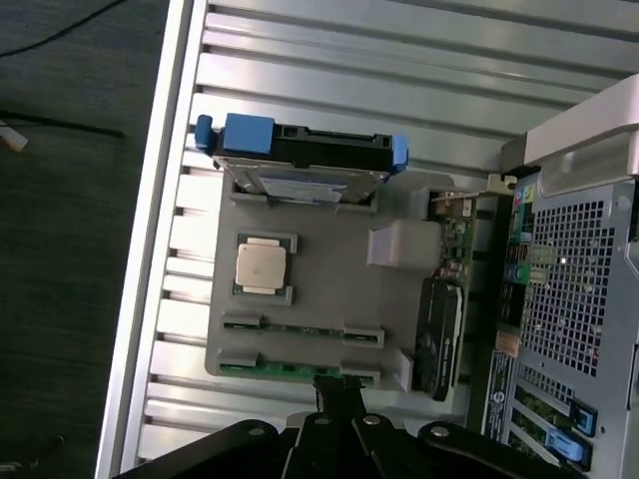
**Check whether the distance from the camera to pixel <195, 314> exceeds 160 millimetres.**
yes

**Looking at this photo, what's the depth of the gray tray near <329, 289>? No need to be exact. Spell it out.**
three hundred sixty-seven millimetres

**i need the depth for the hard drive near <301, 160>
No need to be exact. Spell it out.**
two hundred twenty-one millimetres

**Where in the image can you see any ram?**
<290, 371>

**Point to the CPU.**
<263, 266>

